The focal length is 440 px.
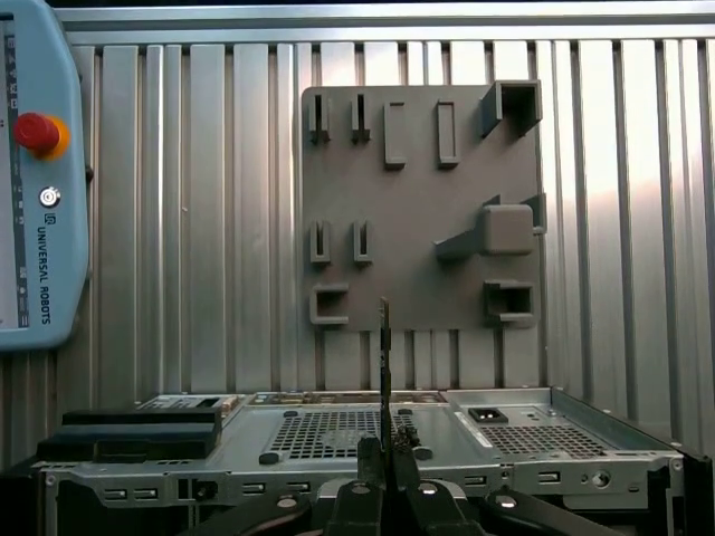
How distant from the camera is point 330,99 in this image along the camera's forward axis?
0.391m

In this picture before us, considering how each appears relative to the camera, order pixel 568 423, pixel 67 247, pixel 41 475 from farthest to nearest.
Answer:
pixel 67 247 > pixel 568 423 > pixel 41 475

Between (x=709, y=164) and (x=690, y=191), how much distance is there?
32 millimetres

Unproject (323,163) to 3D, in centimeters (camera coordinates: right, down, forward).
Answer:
(-2.9, -9.7, 39.0)

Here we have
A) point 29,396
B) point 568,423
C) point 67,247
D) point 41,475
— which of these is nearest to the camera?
point 41,475

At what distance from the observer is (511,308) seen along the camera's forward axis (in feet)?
1.205

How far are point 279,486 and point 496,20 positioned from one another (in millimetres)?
421

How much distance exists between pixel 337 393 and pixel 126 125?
0.994 ft

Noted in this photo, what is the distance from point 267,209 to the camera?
393 millimetres

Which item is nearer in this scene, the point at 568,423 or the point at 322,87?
the point at 568,423

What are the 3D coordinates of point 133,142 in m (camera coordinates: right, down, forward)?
(-0.200, -0.118, 0.394)

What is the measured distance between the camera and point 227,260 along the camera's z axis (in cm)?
39.1

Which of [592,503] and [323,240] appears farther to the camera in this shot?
[323,240]

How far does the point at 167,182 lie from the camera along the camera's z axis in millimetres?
393

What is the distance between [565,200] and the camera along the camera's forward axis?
15.59 inches

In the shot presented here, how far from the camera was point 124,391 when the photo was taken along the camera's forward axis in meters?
0.386

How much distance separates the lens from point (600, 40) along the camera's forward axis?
404 mm

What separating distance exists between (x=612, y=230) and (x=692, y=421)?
183mm

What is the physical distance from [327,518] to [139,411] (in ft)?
0.646

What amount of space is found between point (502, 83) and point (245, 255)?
258 mm

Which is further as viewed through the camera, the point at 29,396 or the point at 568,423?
the point at 29,396

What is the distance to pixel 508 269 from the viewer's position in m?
0.389

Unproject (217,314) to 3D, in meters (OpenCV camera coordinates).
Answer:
(-0.122, 0.036, 0.390)
